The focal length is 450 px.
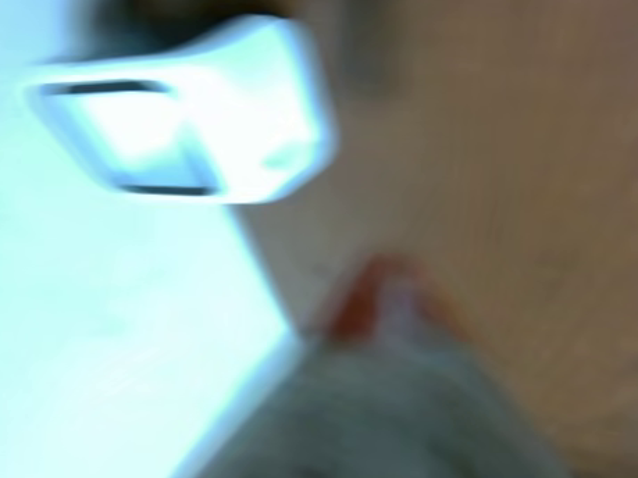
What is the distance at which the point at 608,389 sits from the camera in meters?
0.262

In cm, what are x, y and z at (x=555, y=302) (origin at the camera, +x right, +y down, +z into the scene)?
(12.9, 3.5, 23.7)

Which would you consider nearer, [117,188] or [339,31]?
[339,31]

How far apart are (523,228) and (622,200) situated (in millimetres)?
49

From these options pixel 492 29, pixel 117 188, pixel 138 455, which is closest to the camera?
pixel 492 29

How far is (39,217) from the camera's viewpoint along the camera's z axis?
0.999 ft

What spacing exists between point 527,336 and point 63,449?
1.245ft

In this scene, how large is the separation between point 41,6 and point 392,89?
0.207m

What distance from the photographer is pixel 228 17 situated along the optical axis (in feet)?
0.776

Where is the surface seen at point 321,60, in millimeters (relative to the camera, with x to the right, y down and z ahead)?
(2, -87, 219)

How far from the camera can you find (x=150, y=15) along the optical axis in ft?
0.912

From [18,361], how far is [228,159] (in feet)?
0.781

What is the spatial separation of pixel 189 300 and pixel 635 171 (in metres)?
0.383

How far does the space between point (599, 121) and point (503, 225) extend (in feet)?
0.249

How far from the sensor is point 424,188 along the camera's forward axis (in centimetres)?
23.8

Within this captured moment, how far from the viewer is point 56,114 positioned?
0.759ft

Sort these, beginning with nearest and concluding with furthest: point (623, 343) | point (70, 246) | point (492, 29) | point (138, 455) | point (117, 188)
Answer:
point (492, 29) < point (623, 343) < point (117, 188) < point (70, 246) < point (138, 455)

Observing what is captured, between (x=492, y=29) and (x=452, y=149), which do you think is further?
(x=452, y=149)

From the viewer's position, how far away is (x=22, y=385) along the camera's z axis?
1.118 ft

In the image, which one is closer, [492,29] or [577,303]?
[492,29]

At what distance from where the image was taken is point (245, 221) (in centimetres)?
42.5

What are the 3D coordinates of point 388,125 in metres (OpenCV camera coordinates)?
(0.035, -0.056, 0.222)

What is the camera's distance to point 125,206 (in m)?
0.351
